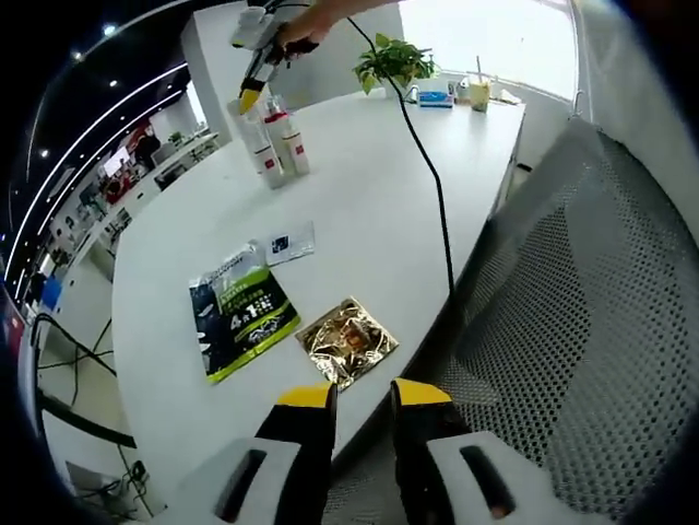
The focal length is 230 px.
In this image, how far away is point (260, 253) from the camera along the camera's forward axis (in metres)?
0.27

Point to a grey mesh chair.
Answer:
(579, 328)

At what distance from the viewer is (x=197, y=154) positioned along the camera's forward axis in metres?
2.93

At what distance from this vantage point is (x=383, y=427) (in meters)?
0.15

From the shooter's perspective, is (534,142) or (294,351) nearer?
(294,351)

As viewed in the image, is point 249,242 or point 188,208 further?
point 188,208

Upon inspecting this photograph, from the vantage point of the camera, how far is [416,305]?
19.3 centimetres

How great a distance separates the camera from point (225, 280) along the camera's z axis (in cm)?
24.7

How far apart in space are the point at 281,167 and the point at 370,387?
0.38m

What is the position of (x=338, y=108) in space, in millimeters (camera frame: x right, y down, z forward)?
(-105, -784, 868)

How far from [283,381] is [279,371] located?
1.0cm

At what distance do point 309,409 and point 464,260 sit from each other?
0.644 feet

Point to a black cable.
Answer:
(441,201)

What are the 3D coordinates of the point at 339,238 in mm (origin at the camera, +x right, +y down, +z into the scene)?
(-24, -43, 261)

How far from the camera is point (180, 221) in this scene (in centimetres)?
40.2

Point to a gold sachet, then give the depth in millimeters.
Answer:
(347,341), 182 millimeters

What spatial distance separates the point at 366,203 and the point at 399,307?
0.16m

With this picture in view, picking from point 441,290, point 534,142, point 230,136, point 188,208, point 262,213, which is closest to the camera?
point 441,290

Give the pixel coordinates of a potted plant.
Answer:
[393, 60]

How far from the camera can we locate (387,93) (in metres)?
0.88

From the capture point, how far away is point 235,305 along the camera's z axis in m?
0.22

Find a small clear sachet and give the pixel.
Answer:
[289,243]
